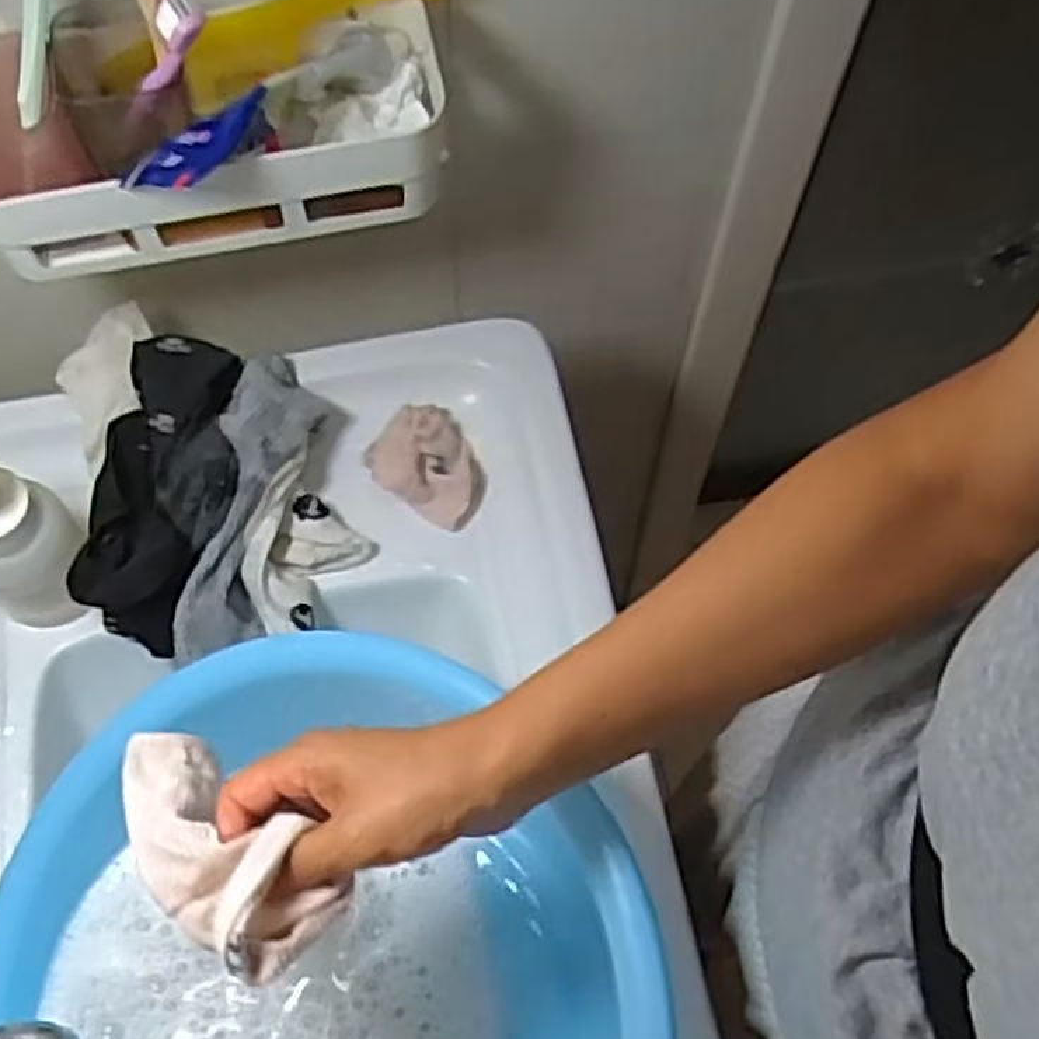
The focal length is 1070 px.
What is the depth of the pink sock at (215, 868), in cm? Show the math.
Opposite edges: (126, 742), (319, 937)
True span ≈ 11.4 cm
Span in pixels = sqrt((319 - 126)^2 + (937 - 742)^2) = 274 px
Depth = focal length * true span / span in pixels = 1070 * 11.4 / 274 = 44.5 cm
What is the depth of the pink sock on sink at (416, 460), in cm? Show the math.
Opposite edges: (383, 427), (481, 501)
True span ≈ 7.8 cm
Span in pixels = sqrt((481 - 383)^2 + (501 - 427)^2) = 123 px
Depth = focal length * true span / span in pixels = 1070 * 7.8 / 123 = 67.9 cm
